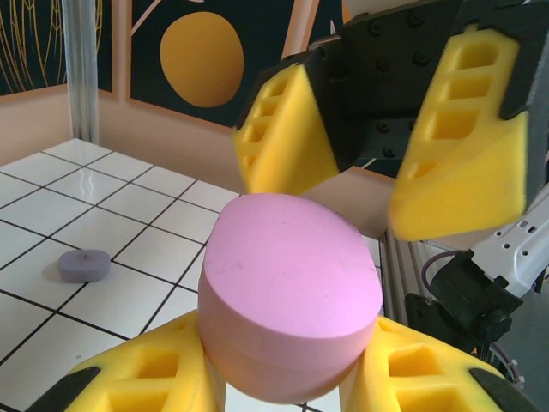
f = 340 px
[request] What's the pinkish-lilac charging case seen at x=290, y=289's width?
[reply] 34 mm
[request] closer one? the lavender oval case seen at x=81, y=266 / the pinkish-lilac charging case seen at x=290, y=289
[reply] the pinkish-lilac charging case
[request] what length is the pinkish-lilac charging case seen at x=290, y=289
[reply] 49 mm
